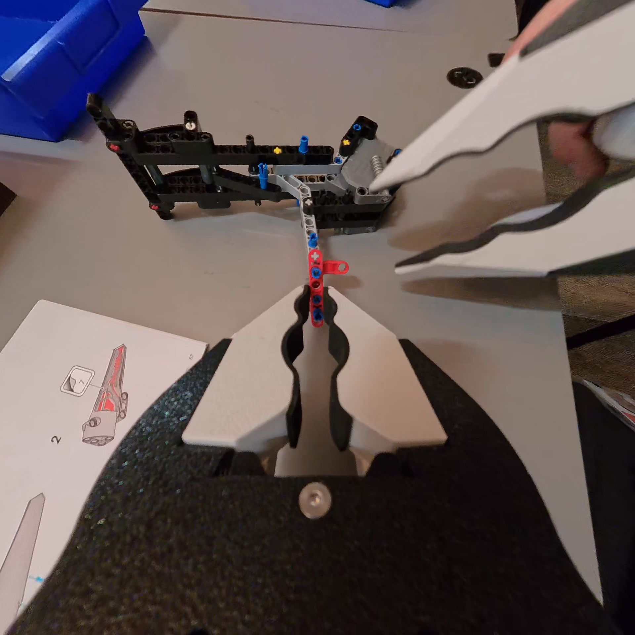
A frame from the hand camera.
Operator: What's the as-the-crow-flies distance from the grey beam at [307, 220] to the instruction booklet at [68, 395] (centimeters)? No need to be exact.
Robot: Just about 18 cm.
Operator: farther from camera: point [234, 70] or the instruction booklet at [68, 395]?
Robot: Point [234, 70].
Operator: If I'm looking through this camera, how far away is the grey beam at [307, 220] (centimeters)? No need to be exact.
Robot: Roughly 17 cm.
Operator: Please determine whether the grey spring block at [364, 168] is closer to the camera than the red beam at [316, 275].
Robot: no
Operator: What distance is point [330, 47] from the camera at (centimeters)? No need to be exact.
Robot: Looks like 30 cm.
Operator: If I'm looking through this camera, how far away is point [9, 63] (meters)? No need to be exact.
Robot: It's roughly 0.29 m from the lens.
